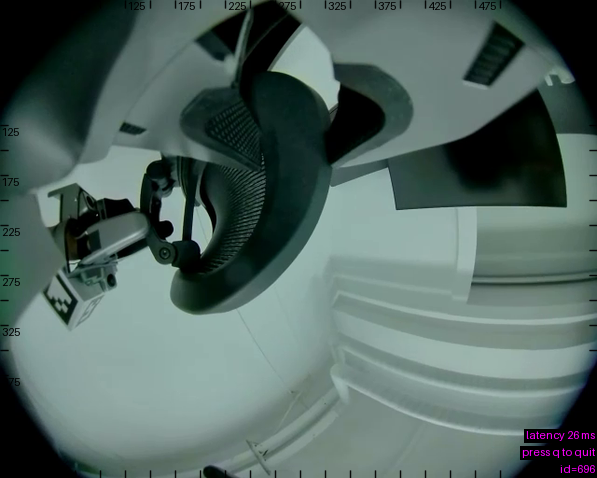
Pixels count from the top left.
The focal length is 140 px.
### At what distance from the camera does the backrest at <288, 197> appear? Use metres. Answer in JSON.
{"answer_m": 0.095}

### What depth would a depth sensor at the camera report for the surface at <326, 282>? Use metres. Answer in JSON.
{"answer_m": 1.249}

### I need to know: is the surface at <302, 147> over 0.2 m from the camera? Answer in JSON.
{"answer": false}

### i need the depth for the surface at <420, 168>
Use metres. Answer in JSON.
{"answer_m": 0.407}

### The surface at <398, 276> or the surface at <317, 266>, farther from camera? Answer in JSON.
{"answer": "surface at <317, 266>"}

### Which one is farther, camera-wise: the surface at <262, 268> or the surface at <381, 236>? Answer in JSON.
{"answer": "surface at <381, 236>"}

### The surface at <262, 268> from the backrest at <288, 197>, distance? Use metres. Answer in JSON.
{"answer_m": 0.052}

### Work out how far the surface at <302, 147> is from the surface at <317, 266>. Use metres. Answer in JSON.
{"answer_m": 1.151}

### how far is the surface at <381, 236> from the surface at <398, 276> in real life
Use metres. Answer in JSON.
{"answer_m": 0.290}

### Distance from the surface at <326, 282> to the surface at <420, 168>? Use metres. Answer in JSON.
{"answer_m": 1.095}

